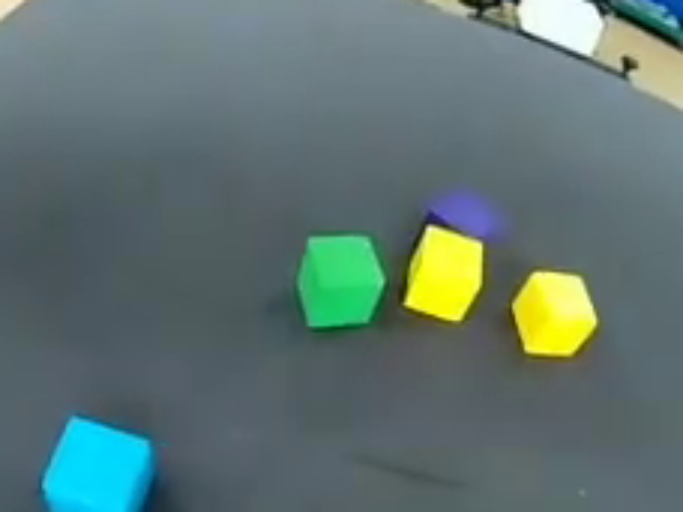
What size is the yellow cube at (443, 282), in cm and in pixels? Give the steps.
Physical span: about 4.3 cm
Opposite edges: (432, 316), (459, 234)
Span in pixels = sqrt((459 - 432)^2 + (316 - 234)^2) = 86 px
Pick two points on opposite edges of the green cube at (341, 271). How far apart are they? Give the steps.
Physical span: about 4.0 cm
Opposite edges: (341, 238), (341, 324)
Span in pixels = 324 - 238 = 86 px
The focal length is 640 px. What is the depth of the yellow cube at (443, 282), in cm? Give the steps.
Distance = focal length * physical span / span in pixels = 640 * 4.3 / 86 = 32.0 cm
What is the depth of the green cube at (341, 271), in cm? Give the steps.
Distance = focal length * physical span / span in pixels = 640 * 4.0 / 86 = 29.8 cm
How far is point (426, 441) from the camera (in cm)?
26.4
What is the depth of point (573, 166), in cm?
41.4
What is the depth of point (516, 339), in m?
0.31
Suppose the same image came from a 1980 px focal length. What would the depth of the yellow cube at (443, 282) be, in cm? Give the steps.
Distance = focal length * physical span / span in pixels = 1980 * 4.3 / 86 = 99.0 cm
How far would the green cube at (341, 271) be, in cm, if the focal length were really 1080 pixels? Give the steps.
Distance = focal length * physical span / span in pixels = 1080 * 4.0 / 86 = 50.2 cm
